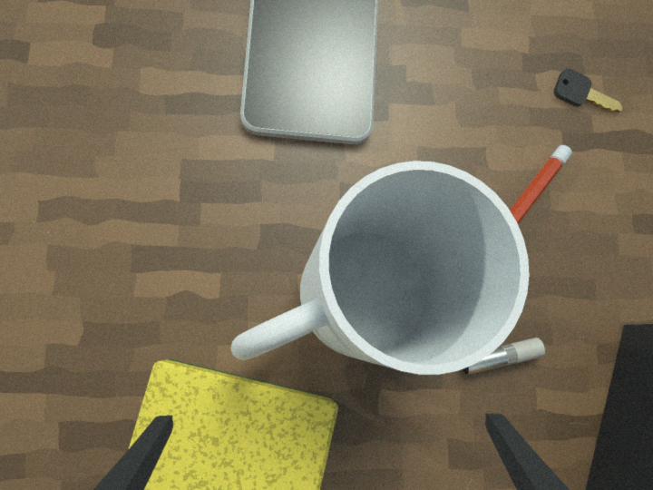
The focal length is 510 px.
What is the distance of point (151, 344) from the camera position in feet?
0.85

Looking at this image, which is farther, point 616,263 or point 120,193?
point 616,263

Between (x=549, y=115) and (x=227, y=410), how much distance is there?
24.8cm

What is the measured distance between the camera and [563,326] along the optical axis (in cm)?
28.4

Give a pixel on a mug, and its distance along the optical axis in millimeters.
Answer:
(409, 274), 275 millimeters

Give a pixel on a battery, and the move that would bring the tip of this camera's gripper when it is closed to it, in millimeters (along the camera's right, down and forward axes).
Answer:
(509, 356), offset (96, 13, 136)

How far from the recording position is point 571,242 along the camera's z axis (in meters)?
0.29

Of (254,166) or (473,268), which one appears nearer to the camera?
(473,268)

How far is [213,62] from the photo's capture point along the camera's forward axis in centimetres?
28.9

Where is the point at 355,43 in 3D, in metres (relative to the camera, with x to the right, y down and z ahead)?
(0.017, -0.116, 0.291)

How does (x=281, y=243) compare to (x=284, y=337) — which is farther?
(x=281, y=243)

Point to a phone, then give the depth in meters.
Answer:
[310, 70], 0.285 meters

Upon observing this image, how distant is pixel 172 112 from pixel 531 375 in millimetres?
245

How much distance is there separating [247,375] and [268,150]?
12.2 centimetres

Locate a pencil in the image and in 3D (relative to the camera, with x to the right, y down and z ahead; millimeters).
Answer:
(540, 182), at (122, -35, 289)

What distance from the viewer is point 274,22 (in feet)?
0.94

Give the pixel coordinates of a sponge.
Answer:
[235, 431]

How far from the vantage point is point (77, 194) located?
0.27 metres

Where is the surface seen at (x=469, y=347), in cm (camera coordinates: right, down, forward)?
(4.8, 3.5, 17.2)

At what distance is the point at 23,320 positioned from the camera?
0.833ft

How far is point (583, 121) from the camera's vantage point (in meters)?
0.31

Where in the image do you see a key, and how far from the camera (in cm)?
(582, 92), 30.7 cm

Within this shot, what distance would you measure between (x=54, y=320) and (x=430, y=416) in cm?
19.9
